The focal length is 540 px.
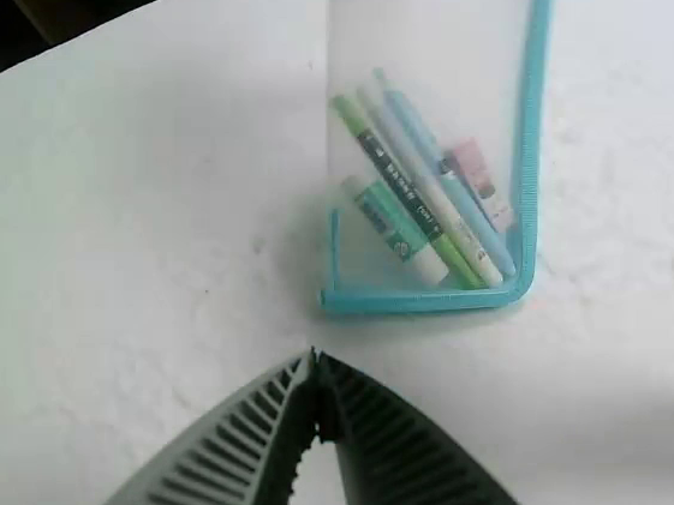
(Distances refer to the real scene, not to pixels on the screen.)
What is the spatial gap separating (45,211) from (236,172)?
153 millimetres

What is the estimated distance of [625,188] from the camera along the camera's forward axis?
33.9 cm

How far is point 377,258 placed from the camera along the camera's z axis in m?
0.346

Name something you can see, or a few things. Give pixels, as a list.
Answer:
- pens (423, 210)

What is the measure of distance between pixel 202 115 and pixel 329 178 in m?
0.123

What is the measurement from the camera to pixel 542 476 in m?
0.289

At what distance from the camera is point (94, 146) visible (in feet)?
1.420

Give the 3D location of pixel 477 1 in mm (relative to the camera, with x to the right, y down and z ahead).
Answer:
(107, -191, 413)

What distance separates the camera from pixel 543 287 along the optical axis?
327mm

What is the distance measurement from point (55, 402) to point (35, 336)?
0.169 ft

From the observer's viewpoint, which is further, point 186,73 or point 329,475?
point 186,73

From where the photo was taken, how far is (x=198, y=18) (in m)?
0.460

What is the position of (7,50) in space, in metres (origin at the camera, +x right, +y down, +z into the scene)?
(-0.927, -0.568, 1.540)

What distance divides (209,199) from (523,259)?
220mm

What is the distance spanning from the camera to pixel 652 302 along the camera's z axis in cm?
30.9

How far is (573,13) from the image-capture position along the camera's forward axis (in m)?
0.395
